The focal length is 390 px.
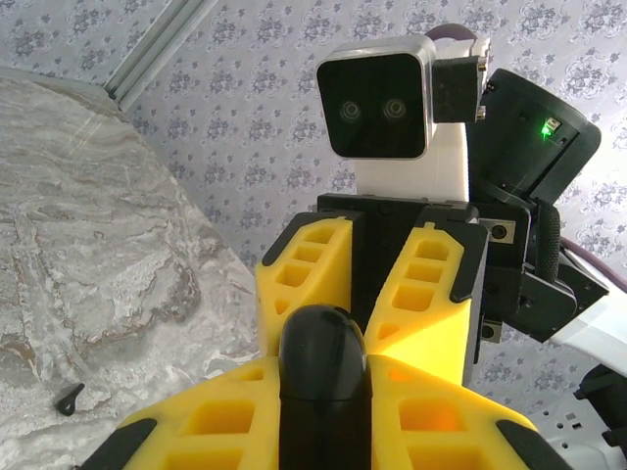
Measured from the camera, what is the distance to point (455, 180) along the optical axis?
0.532 feet

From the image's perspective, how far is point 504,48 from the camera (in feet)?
1.972

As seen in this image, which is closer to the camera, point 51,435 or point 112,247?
point 51,435

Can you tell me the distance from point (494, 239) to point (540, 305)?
0.316 ft

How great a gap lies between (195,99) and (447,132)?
69.4cm

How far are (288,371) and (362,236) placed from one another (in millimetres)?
97

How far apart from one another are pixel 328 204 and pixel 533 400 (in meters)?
0.757

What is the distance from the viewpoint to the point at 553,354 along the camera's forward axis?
69.8cm

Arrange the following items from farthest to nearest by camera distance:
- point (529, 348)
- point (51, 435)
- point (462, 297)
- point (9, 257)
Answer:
point (529, 348), point (9, 257), point (51, 435), point (462, 297)

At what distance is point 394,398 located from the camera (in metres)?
0.069

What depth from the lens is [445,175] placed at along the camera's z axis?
0.533 feet

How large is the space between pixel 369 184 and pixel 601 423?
1.219 feet

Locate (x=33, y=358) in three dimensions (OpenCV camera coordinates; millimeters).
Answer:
(-253, 110, 338)

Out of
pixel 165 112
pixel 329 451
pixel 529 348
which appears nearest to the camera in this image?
pixel 329 451

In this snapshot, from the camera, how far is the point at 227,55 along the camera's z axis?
0.709 m

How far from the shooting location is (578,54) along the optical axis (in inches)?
22.76

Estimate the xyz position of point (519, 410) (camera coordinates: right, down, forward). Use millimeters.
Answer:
(390, 339, 736)

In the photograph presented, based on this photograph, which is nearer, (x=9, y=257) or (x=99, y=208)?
(x=9, y=257)

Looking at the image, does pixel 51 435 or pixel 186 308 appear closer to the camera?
pixel 51 435

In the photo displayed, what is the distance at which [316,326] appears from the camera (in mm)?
84

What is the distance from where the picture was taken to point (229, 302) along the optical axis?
605 millimetres

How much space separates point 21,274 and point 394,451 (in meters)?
0.441

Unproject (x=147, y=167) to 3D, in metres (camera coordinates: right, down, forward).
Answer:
(-0.292, -0.116, 0.655)
